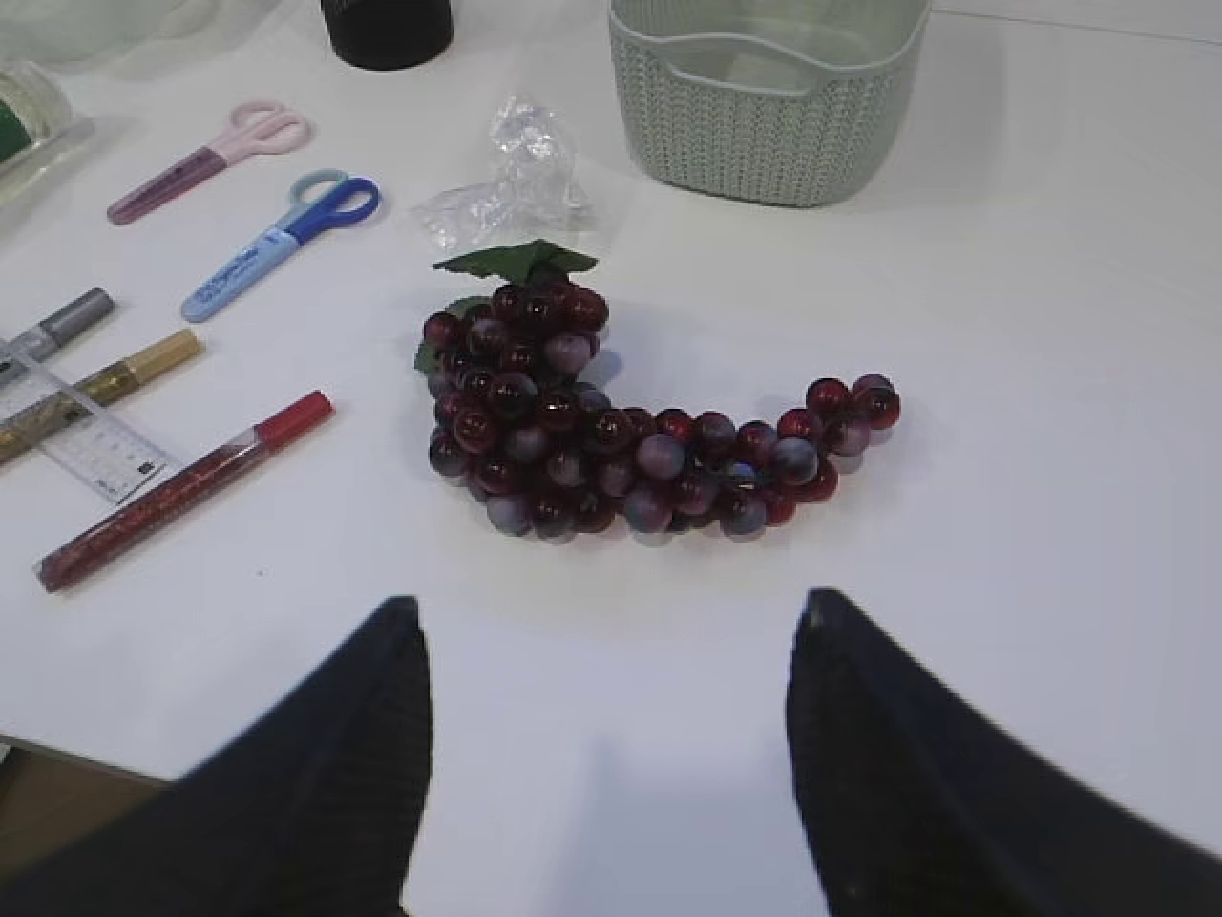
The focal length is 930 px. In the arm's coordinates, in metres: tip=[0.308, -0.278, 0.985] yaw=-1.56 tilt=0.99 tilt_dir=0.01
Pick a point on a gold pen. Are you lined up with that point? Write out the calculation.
Gold pen: pixel (111, 383)
Spot straight below the gripper: (593, 862)
Error right in the image ≈ -0.215 m
Error up in the image ≈ 0.203 m
Image right, in the arm's axes = (cos(yaw), sin(yaw)) = (cos(-1.56), sin(-1.56)) = (0.011, -1.000)
Image up, in the arm's axes = (-sin(yaw), cos(yaw)) = (1.000, 0.011)
Move = error right * image right + error up * image up = -0.215 * (0.011, -1.000) + 0.203 * (1.000, 0.011) = (0.201, 0.217) m
New position = tip + move = (0.308, -0.278) + (0.201, 0.217) = (0.509, -0.061) m
Distance to move = sqrt(0.201^2 + 0.217^2) = 0.296 m
Lined up (within 0.02 m)? 0.296 >= 0.02, so no
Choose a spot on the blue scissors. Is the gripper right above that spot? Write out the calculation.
Blue scissors: pixel (312, 218)
Spot straight below the gripper: (593, 862)
Error right in the image ≈ -0.146 m
Error up in the image ≈ 0.316 m
Image right, in the arm's axes = (cos(yaw), sin(yaw)) = (cos(-1.56), sin(-1.56)) = (0.011, -1.000)
Image up, in the arm's axes = (-sin(yaw), cos(yaw)) = (1.000, 0.011)
Move = error right * image right + error up * image up = -0.146 * (0.011, -1.000) + 0.316 * (1.000, 0.011) = (0.314, 0.149) m
New position = tip + move = (0.308, -0.278) + (0.314, 0.149) = (0.622, -0.129) m
Distance to move = sqrt(0.314^2 + 0.149^2) = 0.348 m
Lined up (within 0.02 m)? 0.348 >= 0.02, so no
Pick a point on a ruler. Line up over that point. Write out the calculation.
Ruler: pixel (104, 453)
Spot straight below the gripper: (593, 862)
Error right in the image ≈ -0.210 m
Error up in the image ≈ 0.167 m
Image right, in the arm's axes = (cos(yaw), sin(yaw)) = (cos(-1.56), sin(-1.56)) = (0.011, -1.000)
Image up, in the arm's axes = (-sin(yaw), cos(yaw)) = (1.000, 0.011)
Move = error right * image right + error up * image up = -0.210 * (0.011, -1.000) + 0.167 * (1.000, 0.011) = (0.165, 0.212) m
New position = tip + move = (0.308, -0.278) + (0.165, 0.212) = (0.473, -0.066) m
Distance to move = sqrt(0.165^2 + 0.212^2) = 0.269 m
Lined up before moving (within 0.02 m)? 0.269 >= 0.02, so no
